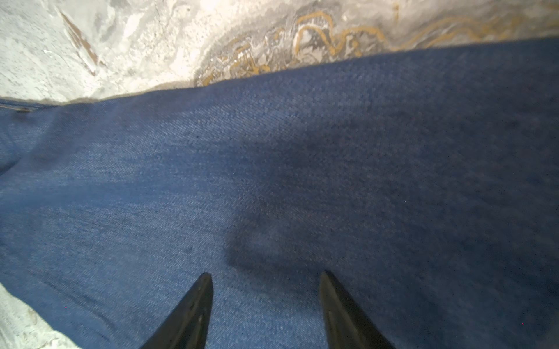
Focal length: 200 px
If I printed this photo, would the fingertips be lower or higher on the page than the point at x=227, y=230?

lower

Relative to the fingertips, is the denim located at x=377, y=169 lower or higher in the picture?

higher

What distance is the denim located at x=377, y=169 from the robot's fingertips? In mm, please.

71 millimetres

